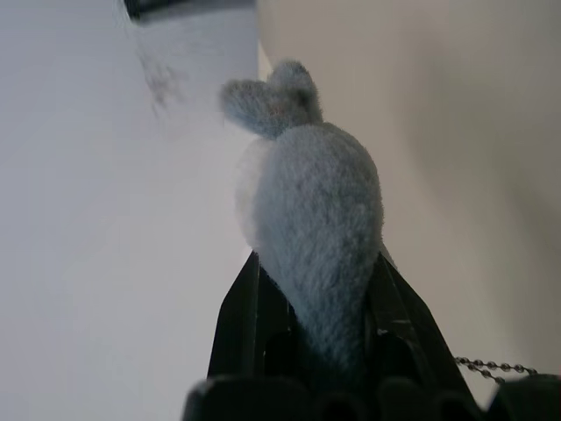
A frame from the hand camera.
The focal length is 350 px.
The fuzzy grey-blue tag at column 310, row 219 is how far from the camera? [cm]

6.0cm.

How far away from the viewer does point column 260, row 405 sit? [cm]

5.3cm.

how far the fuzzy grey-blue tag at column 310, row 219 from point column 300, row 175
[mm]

8mm.

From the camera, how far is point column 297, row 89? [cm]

8.4cm.

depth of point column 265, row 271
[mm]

68mm.

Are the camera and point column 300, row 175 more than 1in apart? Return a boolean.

True

